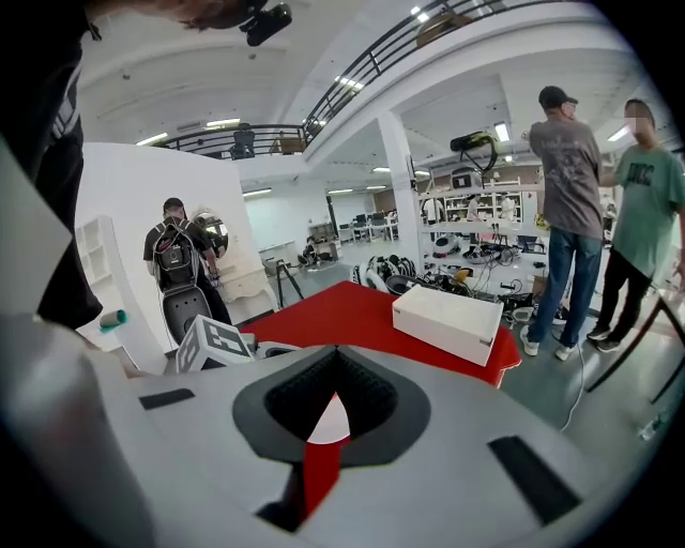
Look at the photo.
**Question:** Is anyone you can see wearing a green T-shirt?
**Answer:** Yes, the person on the far right is wearing one.

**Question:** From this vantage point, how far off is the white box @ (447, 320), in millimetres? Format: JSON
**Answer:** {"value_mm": 297}

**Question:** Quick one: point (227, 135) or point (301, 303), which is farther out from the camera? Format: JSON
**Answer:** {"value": "point (227, 135)"}

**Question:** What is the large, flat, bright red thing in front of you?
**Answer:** A red tabletop

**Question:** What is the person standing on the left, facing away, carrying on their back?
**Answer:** A dark backpack

